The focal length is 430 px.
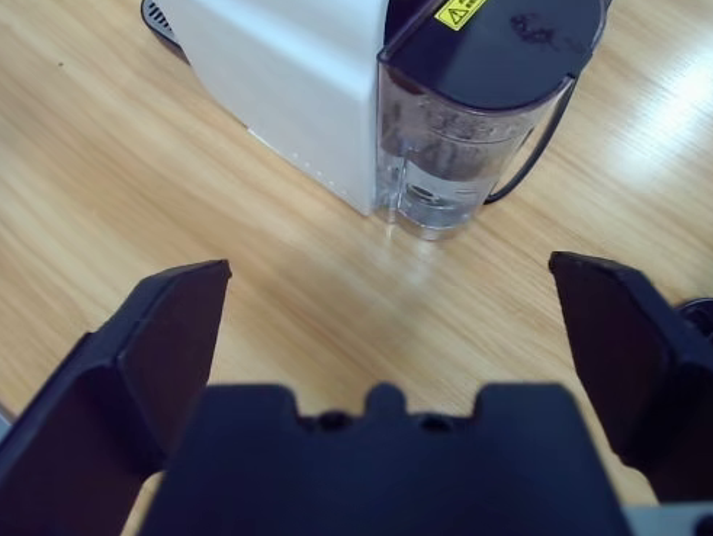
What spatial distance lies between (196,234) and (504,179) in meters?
0.250

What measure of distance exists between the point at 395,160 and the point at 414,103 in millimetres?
58

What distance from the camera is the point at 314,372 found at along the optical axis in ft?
1.026

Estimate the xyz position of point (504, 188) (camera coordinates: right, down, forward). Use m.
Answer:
(0.119, -0.064, 0.343)

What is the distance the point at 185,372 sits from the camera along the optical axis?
0.096m

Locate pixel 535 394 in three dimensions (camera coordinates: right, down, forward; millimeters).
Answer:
(23, 17, 54)

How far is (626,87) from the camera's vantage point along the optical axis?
0.370 metres

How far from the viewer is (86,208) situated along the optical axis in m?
0.353

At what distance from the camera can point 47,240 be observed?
0.346 meters

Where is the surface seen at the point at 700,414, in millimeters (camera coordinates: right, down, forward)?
(58, 25, 68)

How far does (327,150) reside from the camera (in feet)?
0.934

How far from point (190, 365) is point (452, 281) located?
25.6 centimetres

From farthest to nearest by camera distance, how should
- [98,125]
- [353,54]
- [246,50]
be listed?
[98,125]
[246,50]
[353,54]

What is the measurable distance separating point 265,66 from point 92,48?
24.3 cm

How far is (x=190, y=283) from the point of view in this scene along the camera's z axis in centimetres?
10.1

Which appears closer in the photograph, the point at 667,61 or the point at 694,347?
the point at 694,347

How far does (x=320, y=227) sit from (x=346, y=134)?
4.29 inches

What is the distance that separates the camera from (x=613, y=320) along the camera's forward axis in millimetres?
88

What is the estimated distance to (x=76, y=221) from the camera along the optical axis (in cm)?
35.0

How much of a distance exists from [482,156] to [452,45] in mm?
53

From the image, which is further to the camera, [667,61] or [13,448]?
[667,61]

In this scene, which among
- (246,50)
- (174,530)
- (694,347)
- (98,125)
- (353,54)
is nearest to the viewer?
(174,530)

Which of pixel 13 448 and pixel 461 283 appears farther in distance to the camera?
pixel 461 283
